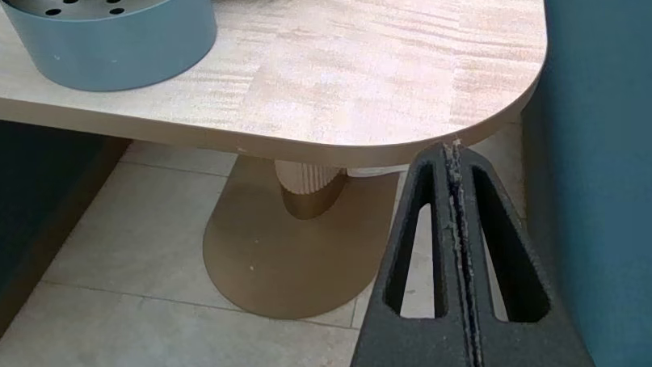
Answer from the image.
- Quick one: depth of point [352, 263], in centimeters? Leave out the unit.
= 111.8
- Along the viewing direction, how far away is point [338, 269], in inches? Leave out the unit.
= 43.8
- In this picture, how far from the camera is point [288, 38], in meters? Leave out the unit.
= 0.388
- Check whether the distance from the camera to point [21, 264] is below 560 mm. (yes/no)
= No
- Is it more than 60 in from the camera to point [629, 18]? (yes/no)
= No
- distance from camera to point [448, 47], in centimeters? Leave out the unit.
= 38.0
